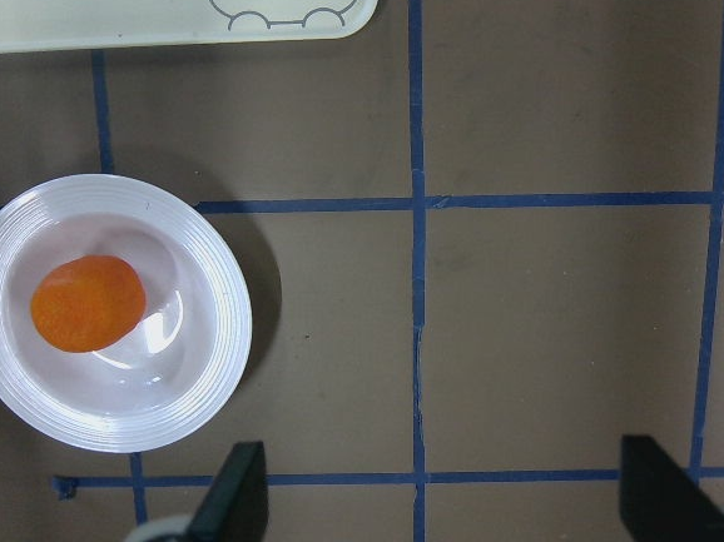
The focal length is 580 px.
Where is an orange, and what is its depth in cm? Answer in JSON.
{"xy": [88, 303], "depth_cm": 41.0}
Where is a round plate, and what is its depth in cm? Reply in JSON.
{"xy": [135, 394], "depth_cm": 47.9}
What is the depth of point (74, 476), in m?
0.511
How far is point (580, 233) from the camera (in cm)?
46.9
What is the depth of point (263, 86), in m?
0.451
